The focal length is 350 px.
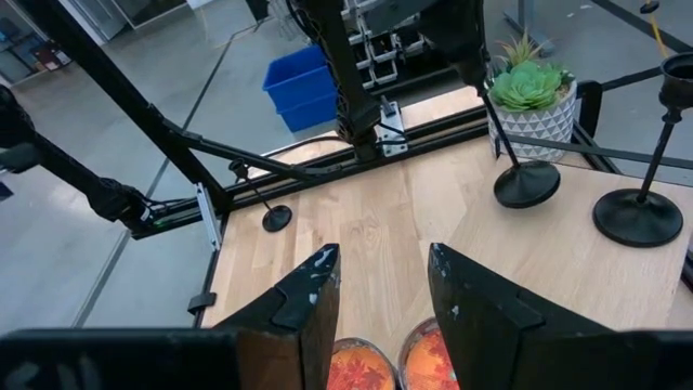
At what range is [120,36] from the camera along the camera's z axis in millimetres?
5828

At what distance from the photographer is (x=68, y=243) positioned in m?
2.62

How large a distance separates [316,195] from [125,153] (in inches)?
120.88

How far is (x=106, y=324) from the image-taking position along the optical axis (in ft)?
6.21

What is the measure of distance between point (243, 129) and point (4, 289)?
2048 millimetres

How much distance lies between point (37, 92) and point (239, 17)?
3.72 metres

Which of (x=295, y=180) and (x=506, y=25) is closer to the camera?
(x=295, y=180)

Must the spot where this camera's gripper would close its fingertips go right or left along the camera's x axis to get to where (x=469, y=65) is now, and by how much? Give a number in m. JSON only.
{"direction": "right", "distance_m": 0.102}

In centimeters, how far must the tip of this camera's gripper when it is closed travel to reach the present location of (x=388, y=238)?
52.3

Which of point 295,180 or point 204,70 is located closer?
point 295,180

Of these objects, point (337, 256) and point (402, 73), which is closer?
point (337, 256)

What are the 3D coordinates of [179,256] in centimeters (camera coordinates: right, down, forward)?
(-101.1, 34.6, 207.7)

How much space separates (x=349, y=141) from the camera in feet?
2.39

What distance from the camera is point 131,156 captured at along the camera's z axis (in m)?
3.02

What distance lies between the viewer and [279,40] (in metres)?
4.00

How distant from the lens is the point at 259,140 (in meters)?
2.67

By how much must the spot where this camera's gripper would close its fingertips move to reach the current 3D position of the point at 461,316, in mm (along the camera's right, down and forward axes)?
(16, 9, -29)

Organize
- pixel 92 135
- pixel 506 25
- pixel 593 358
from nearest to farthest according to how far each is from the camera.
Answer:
pixel 593 358 < pixel 506 25 < pixel 92 135

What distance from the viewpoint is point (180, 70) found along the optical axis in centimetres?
457.9

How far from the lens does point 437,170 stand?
69.3 centimetres

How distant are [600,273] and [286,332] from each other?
1.210ft

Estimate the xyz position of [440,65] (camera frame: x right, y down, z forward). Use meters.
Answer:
(0.621, -0.897, 2.350)

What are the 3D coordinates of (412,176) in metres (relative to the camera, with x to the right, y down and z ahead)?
(0.129, -0.045, 0.708)

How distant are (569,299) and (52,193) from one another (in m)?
4.35

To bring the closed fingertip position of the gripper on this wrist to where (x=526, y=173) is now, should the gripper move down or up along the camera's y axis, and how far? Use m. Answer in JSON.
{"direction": "up", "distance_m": 0.047}

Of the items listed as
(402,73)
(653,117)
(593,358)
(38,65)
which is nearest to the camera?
(593,358)

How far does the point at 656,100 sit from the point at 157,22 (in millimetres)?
6703
